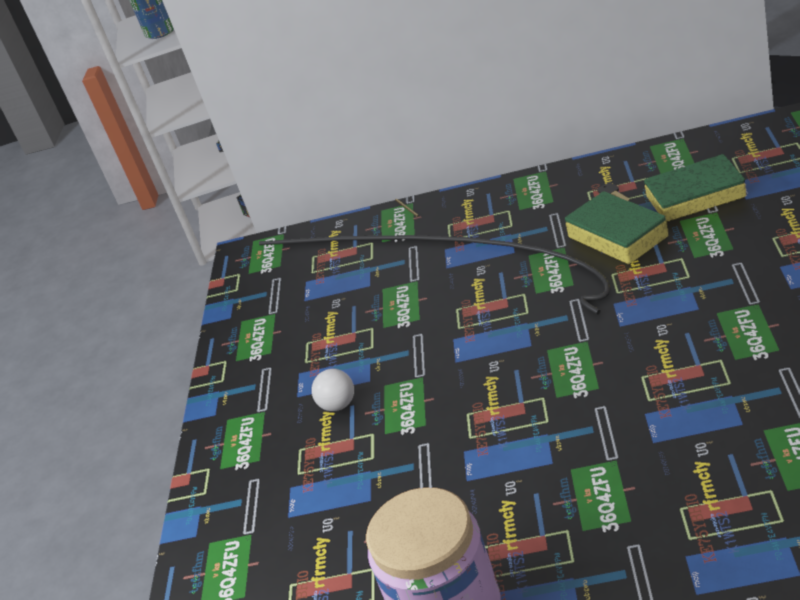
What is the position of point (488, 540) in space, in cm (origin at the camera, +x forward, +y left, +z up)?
(100.7, -7.6, -20.7)

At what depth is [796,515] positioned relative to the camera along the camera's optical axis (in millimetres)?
943

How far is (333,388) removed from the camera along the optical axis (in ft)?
3.837

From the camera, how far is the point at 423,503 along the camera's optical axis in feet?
2.989

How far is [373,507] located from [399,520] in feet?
0.570

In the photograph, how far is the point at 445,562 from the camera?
86.6cm

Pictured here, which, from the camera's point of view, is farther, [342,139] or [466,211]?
[342,139]

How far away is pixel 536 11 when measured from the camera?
5.233ft

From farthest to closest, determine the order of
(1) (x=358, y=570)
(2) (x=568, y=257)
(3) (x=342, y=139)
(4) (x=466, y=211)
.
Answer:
(3) (x=342, y=139) → (4) (x=466, y=211) → (2) (x=568, y=257) → (1) (x=358, y=570)

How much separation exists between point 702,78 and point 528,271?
53.9 centimetres

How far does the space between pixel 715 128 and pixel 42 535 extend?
144.0 centimetres

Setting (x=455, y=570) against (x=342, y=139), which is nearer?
(x=455, y=570)

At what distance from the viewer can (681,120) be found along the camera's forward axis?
1.698m

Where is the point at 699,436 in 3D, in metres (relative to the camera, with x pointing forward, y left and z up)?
(1.038, -0.266, -0.121)

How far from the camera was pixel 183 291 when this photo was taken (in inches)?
107.07

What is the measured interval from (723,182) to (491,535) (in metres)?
0.519

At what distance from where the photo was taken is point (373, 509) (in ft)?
3.518
